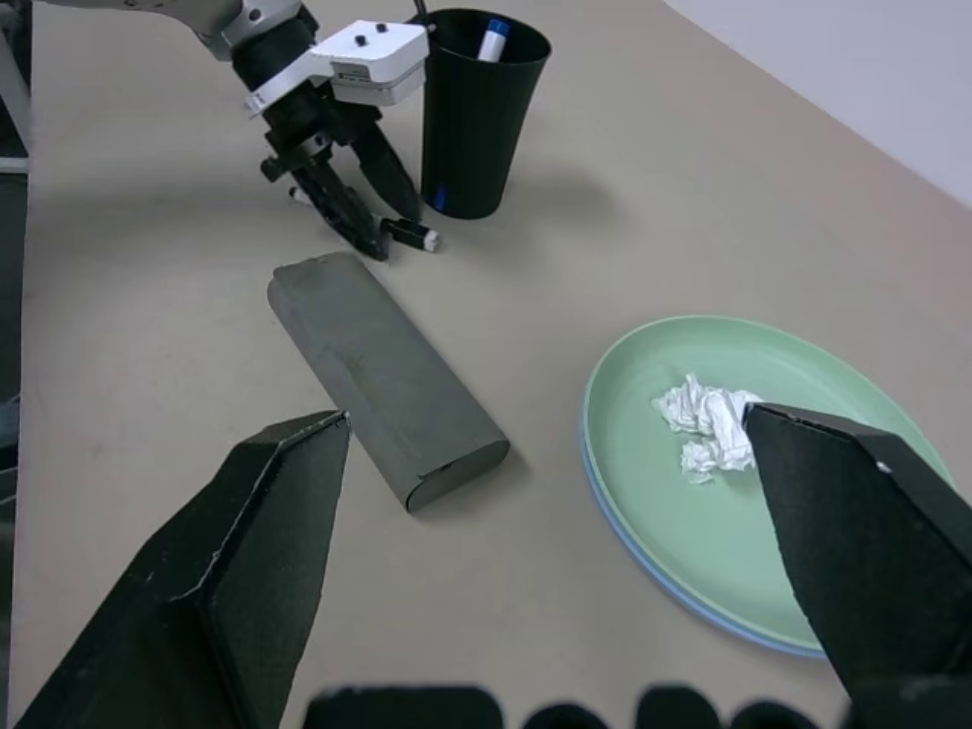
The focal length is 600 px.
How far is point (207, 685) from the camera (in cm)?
6.3
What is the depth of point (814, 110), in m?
0.656
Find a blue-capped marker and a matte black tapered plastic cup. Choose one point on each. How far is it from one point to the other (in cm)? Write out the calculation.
Blue-capped marker: at (494, 38), depth ≈ 37.9 cm
Matte black tapered plastic cup: at (467, 151), depth ≈ 38.7 cm
Gap in the image plane ≈ 7.1 cm
Depth gap = 38.7 − 37.9 = 0.8 cm
Total distance = √(gap in the image plane² + depth gap²) = √(7.1² + 0.8²) = 7.1 cm
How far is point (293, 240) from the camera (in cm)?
38.4
